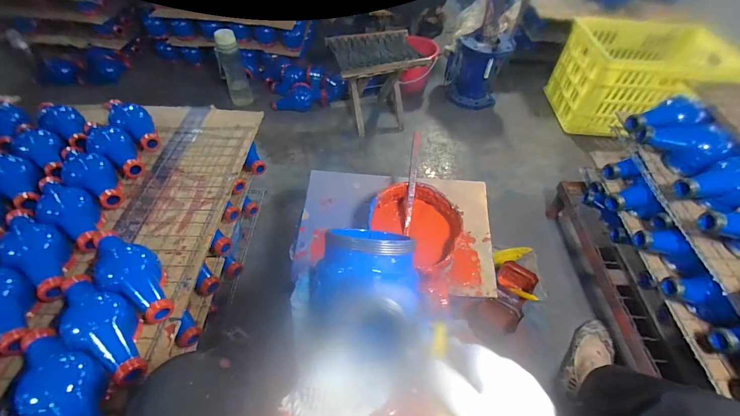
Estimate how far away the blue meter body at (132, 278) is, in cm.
60.2
